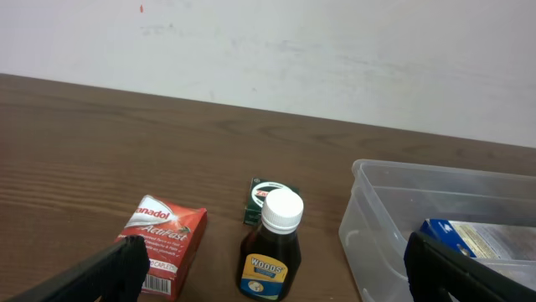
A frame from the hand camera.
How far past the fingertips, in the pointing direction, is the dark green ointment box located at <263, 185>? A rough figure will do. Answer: Roughly 22 centimeters
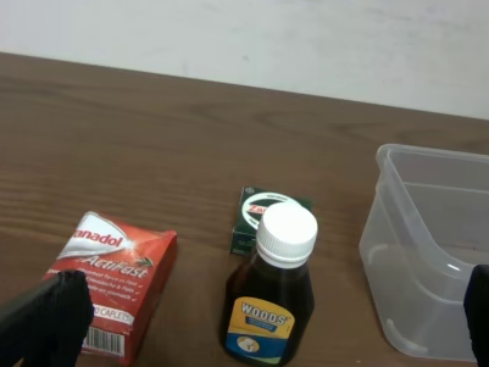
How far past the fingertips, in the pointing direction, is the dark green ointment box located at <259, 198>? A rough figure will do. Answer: Roughly 22 centimeters
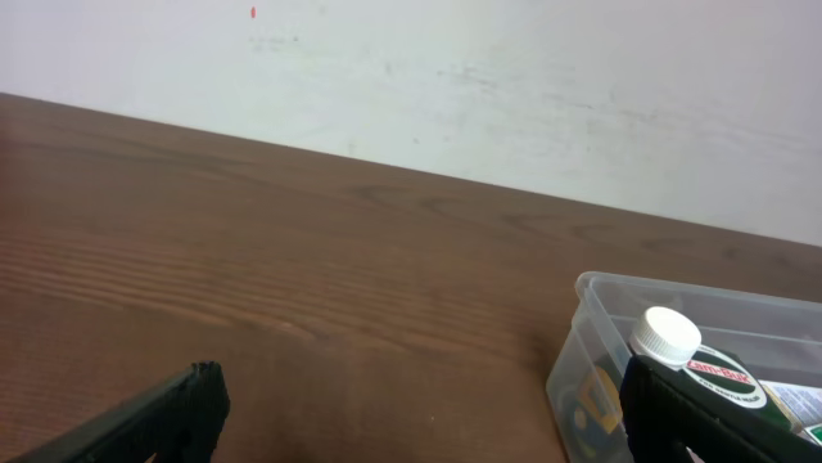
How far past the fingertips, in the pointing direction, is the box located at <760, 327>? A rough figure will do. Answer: Roughly 18 centimeters
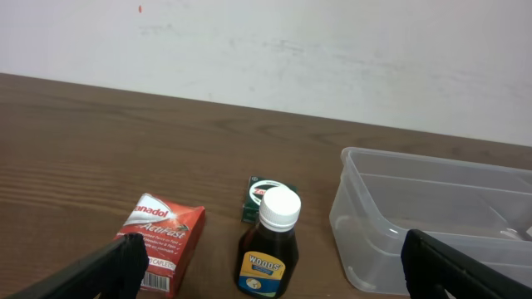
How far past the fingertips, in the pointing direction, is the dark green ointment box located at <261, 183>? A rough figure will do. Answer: Roughly 22 centimeters
